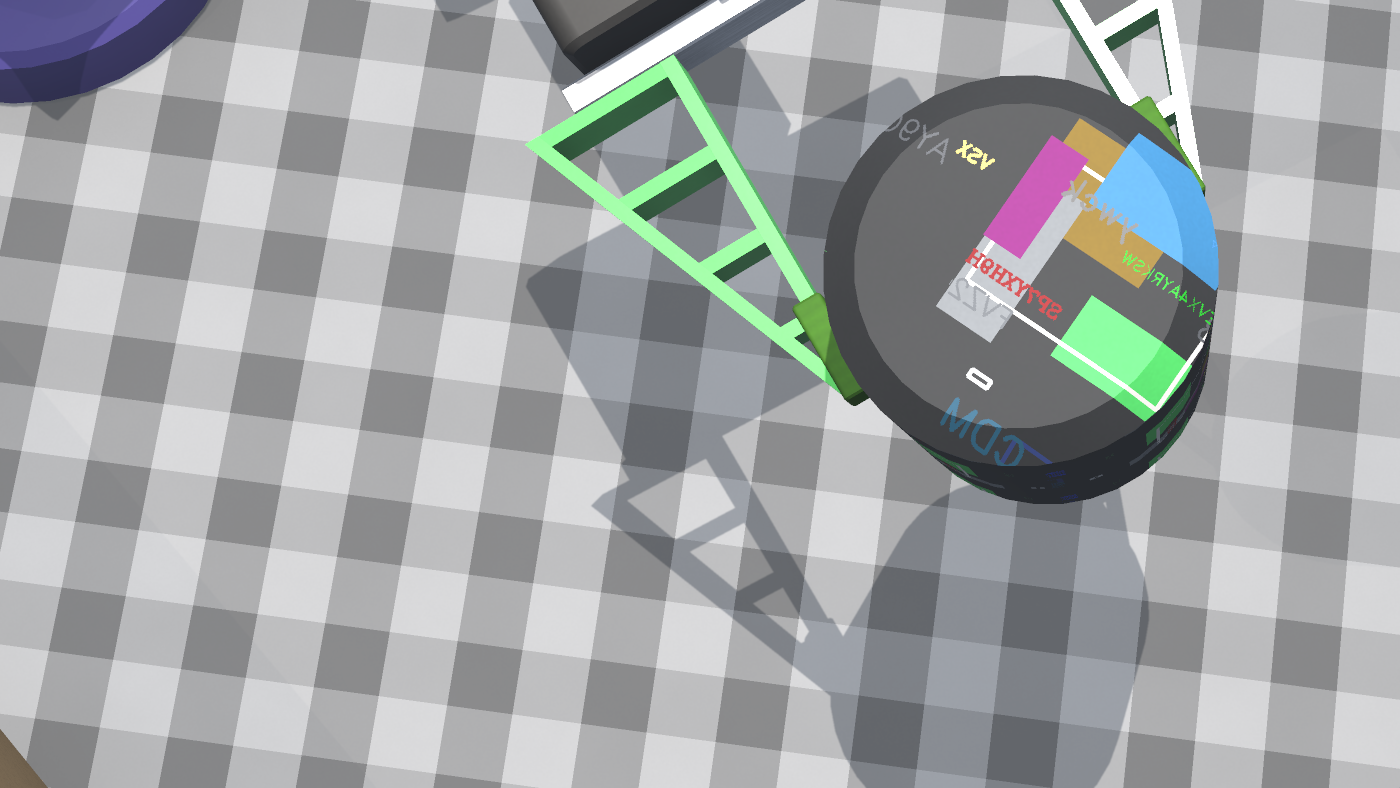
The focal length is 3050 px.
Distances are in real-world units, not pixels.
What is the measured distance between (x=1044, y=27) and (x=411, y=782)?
12.19 inches

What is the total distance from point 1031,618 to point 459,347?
193mm

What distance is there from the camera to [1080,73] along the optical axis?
963 mm

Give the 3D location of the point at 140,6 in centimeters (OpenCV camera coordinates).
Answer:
(-17.2, -11.9, 93.6)

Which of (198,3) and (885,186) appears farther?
(198,3)

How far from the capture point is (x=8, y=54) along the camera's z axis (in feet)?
3.053

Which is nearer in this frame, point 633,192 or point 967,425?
point 967,425

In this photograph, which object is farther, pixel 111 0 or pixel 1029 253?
pixel 111 0

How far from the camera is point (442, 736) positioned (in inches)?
35.57

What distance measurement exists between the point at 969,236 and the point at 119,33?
48.2 cm

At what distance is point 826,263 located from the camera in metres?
0.525

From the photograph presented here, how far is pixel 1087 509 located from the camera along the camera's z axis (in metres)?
0.922

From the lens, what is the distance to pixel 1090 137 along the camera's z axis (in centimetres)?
51.5

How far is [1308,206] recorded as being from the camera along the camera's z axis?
3.116 feet

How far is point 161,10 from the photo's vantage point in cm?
94.2

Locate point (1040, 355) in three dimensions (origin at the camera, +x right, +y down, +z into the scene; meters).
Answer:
(0.057, -0.006, 0.513)

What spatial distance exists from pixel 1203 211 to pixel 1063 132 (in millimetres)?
27
